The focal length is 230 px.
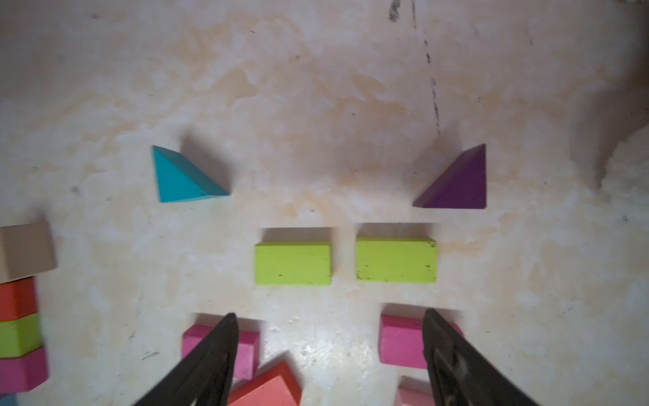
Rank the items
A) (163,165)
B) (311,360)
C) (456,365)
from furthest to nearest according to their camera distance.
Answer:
(311,360)
(163,165)
(456,365)

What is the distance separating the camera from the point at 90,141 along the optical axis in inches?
8.08

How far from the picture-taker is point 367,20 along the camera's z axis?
0.615 ft

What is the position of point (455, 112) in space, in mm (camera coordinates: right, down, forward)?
(104, -65, 182)

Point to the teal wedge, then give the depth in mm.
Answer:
[183,177], 168 mm

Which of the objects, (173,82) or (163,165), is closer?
(163,165)

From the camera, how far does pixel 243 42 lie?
195 mm

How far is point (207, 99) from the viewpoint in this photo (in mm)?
197

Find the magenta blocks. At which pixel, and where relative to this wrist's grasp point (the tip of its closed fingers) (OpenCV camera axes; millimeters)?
(400, 339), offset (55, 46, 75)

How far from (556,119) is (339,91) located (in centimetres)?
17.0

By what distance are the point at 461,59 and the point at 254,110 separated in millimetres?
173

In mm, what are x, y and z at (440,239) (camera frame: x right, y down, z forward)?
(93, 30, 183)

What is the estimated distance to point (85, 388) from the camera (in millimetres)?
206

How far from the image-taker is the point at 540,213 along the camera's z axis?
17.8 centimetres

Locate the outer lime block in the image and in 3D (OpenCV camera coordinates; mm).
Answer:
(396, 260), at (53, 42, 171)

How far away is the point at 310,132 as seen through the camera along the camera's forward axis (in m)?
0.191

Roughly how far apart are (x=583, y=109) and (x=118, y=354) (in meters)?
0.432

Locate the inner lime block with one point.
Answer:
[293,263]

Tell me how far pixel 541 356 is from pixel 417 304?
101mm

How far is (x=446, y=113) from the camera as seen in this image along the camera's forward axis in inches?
7.20

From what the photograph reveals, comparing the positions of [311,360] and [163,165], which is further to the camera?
[311,360]
